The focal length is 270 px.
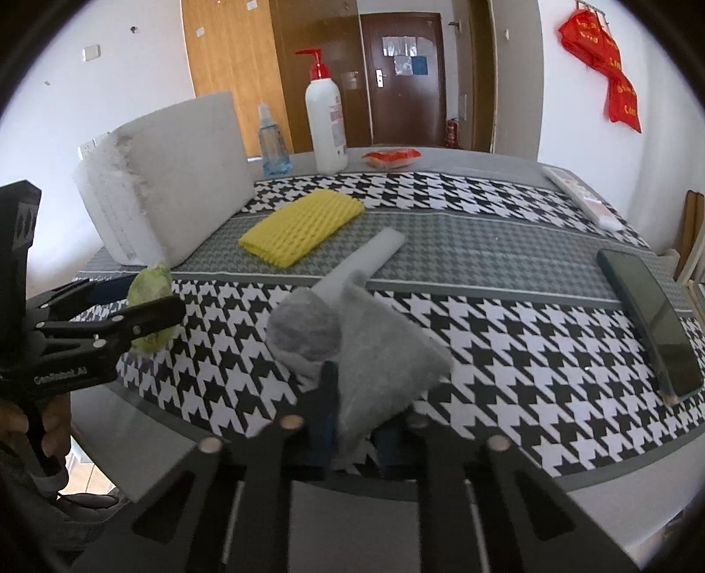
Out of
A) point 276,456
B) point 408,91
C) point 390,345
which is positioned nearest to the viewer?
point 276,456

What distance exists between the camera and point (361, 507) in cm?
8.9

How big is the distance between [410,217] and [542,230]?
141 millimetres

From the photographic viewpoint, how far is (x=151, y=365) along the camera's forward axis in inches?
6.00

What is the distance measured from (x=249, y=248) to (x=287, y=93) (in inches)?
55.09

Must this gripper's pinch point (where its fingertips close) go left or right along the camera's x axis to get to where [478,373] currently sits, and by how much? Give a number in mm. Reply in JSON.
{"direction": "right", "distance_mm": 65}

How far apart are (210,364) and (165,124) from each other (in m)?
0.23

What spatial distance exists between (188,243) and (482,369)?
0.29 metres

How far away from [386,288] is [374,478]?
0.392 ft

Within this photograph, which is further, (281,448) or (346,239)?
(346,239)

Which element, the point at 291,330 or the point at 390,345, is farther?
the point at 291,330

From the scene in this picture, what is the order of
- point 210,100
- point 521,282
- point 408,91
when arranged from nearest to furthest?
point 521,282, point 210,100, point 408,91

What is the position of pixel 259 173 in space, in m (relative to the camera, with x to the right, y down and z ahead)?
(-0.172, -0.233, 0.437)

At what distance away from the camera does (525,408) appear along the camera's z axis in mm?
109

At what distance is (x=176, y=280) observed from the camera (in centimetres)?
22.3

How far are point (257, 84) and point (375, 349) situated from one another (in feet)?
5.18

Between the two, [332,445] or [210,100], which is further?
[210,100]

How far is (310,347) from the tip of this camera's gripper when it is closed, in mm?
27

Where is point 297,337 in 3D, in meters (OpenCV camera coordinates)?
(-0.029, 0.020, 0.138)

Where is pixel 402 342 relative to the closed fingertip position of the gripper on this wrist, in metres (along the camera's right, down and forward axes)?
(0.015, -0.023, -0.044)

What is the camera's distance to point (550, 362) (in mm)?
124

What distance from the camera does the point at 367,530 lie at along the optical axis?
0.08m

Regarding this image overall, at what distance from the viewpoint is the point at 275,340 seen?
140 mm

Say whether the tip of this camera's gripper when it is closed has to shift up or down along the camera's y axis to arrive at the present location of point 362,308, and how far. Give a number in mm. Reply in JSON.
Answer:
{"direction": "up", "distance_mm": 33}

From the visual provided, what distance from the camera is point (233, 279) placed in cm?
21.0

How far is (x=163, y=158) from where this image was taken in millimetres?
184

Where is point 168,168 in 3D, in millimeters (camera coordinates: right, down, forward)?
(-179, -128, 195)
